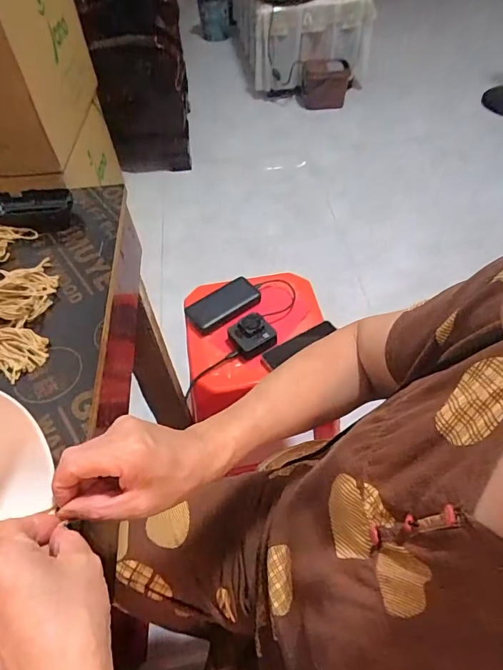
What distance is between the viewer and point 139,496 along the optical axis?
30.8 cm

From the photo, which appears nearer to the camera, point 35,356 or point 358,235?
point 35,356

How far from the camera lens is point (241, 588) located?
47.6 cm

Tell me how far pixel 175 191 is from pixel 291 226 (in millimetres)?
575

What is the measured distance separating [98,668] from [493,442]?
0.781 feet

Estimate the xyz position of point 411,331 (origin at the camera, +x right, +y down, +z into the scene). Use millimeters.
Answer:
(138, -3, 360)

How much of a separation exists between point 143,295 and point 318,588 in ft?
1.78

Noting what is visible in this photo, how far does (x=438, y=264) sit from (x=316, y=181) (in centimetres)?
74.8

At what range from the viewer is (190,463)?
0.33 m

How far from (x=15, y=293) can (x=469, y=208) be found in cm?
227.4

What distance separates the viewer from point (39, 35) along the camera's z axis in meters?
1.18

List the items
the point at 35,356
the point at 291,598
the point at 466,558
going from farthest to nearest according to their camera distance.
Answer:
the point at 35,356 → the point at 291,598 → the point at 466,558

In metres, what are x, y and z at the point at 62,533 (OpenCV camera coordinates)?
(-0.125, 0.132, 0.276)

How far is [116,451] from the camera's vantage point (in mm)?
294

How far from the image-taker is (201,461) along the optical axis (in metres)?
0.34

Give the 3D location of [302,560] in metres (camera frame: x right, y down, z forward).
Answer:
(0.043, 0.192, 0.354)

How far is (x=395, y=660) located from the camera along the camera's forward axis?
0.22m

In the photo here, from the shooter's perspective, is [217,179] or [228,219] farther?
[217,179]

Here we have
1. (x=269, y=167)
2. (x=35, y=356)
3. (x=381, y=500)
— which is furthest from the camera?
(x=269, y=167)

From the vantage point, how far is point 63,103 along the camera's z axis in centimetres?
149.9

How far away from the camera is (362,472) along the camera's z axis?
303 millimetres

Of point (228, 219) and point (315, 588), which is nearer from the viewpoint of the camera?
point (315, 588)

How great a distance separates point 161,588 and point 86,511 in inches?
11.09
